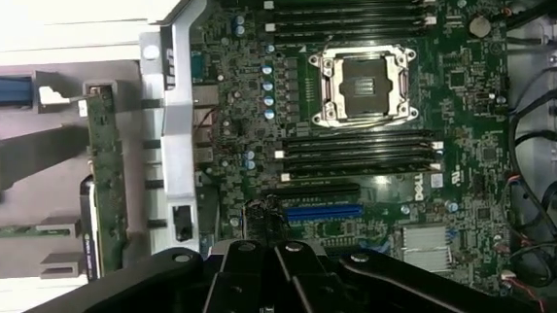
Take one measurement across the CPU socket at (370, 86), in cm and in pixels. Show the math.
Physical size: about 8.3 cm
Edges: (321, 89), (408, 84)
Size in pixels = sqrt((408 - 321)^2 + (89 - 84)^2) = 87 px
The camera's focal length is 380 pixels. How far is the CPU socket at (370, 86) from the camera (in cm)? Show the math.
Distance = focal length * physical size / size in pixels = 380 * 8.3 / 87 = 36.3 cm
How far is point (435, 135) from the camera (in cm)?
36.6
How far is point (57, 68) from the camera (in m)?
0.367
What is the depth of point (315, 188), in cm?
35.9
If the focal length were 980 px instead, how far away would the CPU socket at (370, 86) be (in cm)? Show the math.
Distance = focal length * physical size / size in pixels = 980 * 8.3 / 87 = 93.5 cm
